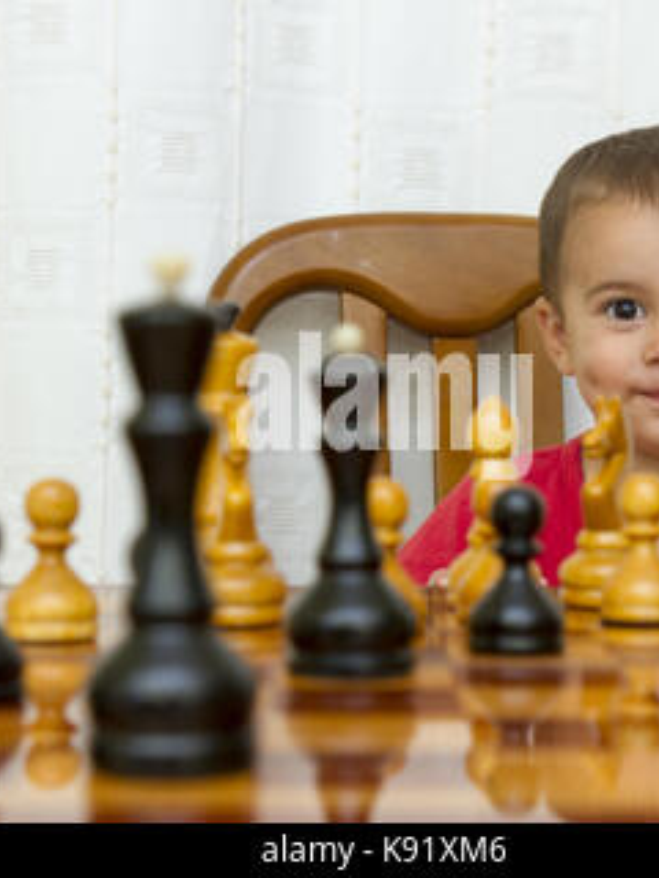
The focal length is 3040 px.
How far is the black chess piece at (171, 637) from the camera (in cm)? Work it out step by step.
Opposite edges: (174, 301), (171, 775)
True span ~ 11.0 cm
Apparent span = sqrt((174 - 171)**2 + (775 - 301)**2) = 474 px
Distance from the camera = focal length * true span / apparent span = 3040 * 11.0 / 474 = 70.5 cm
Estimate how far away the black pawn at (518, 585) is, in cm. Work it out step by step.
Opposite edges: (515, 485), (515, 655)
True span ~ 4.7 cm
Apparent span = 655 - 485 = 170 px
Distance from the camera = focal length * true span / apparent span = 3040 * 4.7 / 170 = 84.0 cm
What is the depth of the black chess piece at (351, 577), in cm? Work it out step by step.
Opposite edges: (353, 348), (351, 677)
True span ~ 8.7 cm
Apparent span = sqrt((353 - 351)**2 + (677 - 348)**2) = 329 px
Distance from the camera = focal length * true span / apparent span = 3040 * 8.7 / 329 = 80.4 cm
